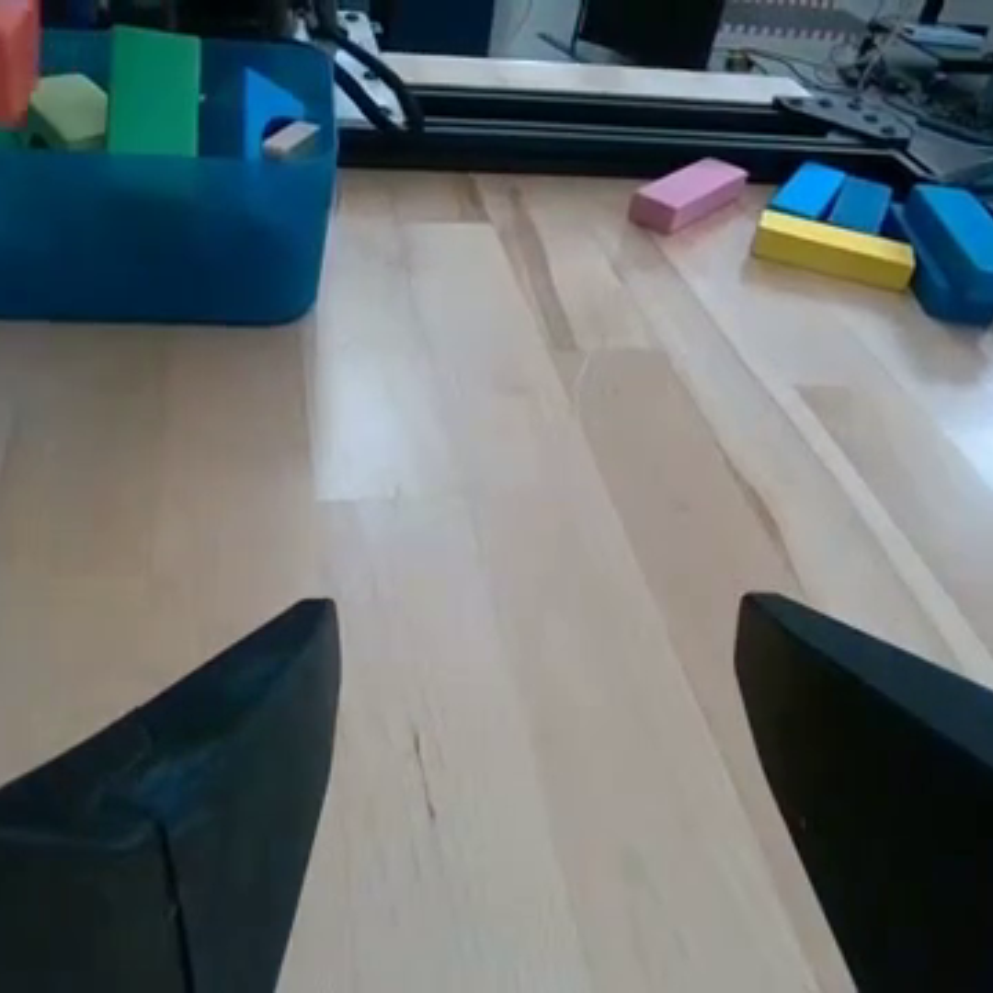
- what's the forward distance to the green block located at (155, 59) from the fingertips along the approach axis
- Around 9.5 in
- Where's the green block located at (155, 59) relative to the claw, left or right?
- Left
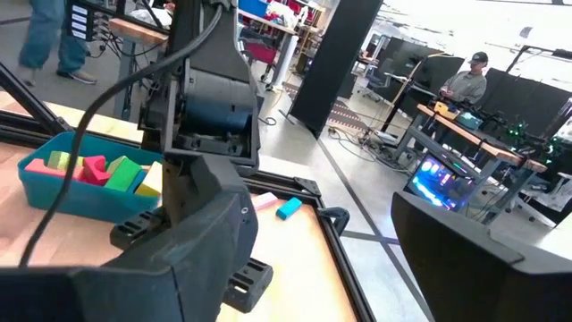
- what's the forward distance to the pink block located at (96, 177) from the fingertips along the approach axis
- Around 11.4 in
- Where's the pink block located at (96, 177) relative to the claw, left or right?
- Left
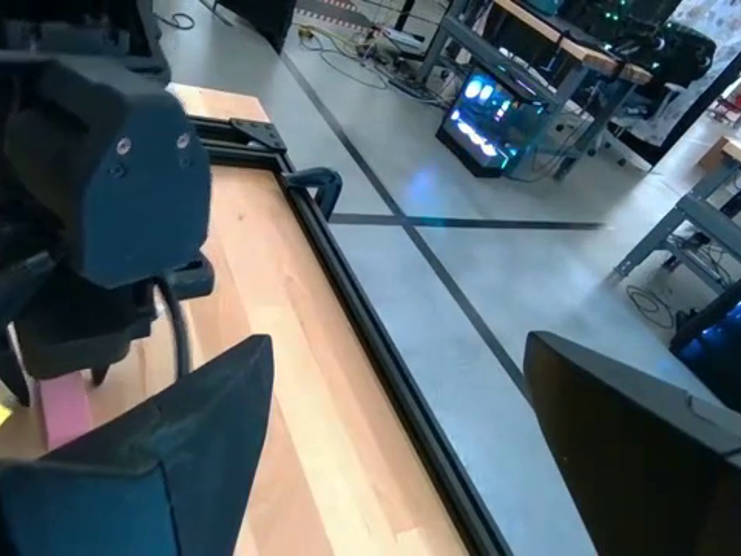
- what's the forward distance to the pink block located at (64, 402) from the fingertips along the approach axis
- Around 6.9 in
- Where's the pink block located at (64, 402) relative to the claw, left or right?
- Left
